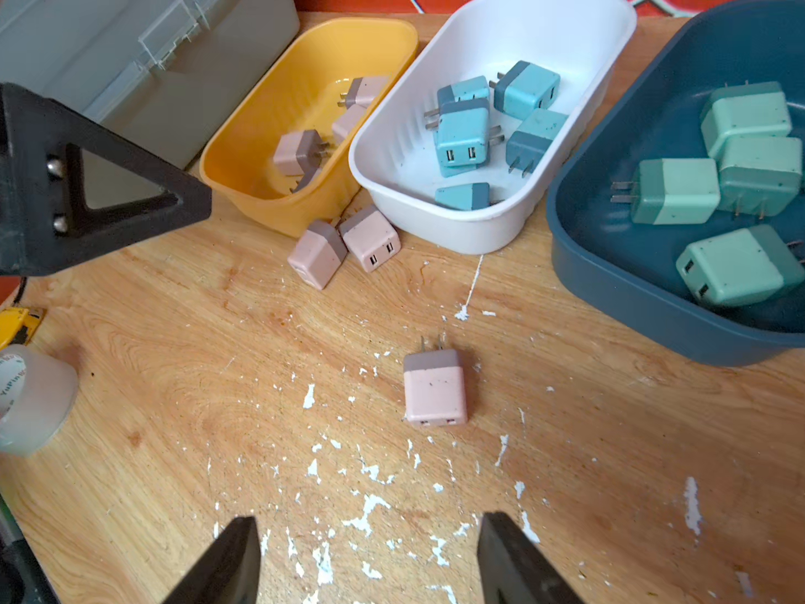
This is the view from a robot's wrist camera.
Question: Give the horizontal offset in the image from the fingertips to the tape roll seen at <13, 408>.
Answer: 32.9 cm left

Question: Report the distance the pink plug seen at <433, 374> lies ahead of the fingertips along the gripper's heading.
Answer: 15.4 cm

Question: Give the horizontal offset in the image from the fingertips to the pink plug seen at <433, 374>.
Answer: 4.3 cm right

Question: How deep is the tape roll seen at <13, 408> relative to the fingertips, in the gripper's pointing direction?
Answer: 20.8 cm

